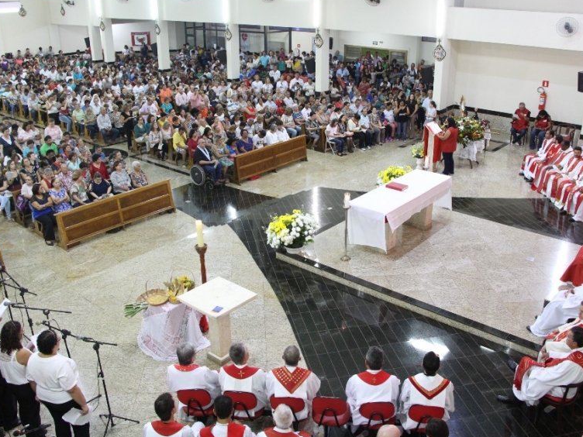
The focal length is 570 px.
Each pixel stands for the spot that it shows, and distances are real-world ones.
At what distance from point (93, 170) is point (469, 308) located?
708 centimetres

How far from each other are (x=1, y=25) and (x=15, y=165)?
19.3 meters

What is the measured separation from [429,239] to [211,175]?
4.87 metres

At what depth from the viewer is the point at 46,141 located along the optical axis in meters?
11.8

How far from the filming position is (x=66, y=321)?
7280 millimetres

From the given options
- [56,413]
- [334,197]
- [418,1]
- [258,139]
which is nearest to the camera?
[56,413]

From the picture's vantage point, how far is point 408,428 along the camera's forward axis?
4.87 meters

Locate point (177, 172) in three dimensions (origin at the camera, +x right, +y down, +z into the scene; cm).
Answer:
(-256, -104, 1291)

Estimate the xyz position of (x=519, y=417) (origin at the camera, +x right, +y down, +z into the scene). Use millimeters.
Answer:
(2229, 1941, 5533)

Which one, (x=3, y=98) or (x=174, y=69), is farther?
(x=174, y=69)

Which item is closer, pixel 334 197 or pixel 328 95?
pixel 334 197

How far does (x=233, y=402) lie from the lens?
497 cm

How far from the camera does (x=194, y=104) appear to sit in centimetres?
1692

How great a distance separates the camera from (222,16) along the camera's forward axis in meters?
20.8

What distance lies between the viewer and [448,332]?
6.88 meters

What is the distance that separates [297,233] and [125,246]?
3022 mm

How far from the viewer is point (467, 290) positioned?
7.57 meters

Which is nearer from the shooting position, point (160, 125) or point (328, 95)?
point (160, 125)

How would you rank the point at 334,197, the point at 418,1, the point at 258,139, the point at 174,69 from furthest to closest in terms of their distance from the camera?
the point at 174,69, the point at 418,1, the point at 258,139, the point at 334,197

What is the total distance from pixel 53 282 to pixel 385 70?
613 inches

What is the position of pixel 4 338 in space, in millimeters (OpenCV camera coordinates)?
(-2372, 995, 4771)

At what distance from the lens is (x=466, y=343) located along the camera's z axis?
665 cm

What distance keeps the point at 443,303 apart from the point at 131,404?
13.0 ft
